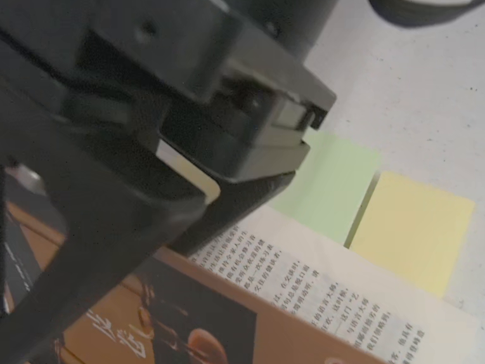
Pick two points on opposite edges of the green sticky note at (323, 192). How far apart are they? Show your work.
Actual span ≈ 5.7 cm
Edge pixels: (306, 225), (351, 141)
Span in the image = √((351 − 306)² + (225 − 141)²) = 95 px
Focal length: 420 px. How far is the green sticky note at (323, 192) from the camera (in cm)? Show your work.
Depth = focal length × actual span / span in the image = 420 × 5.7 / 95 = 25.2 cm
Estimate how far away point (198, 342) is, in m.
0.130
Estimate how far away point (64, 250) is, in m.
0.081
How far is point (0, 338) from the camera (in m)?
0.102
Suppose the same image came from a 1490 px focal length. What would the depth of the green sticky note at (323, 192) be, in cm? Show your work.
Depth = focal length × actual span / span in the image = 1490 × 5.7 / 95 = 89.4 cm
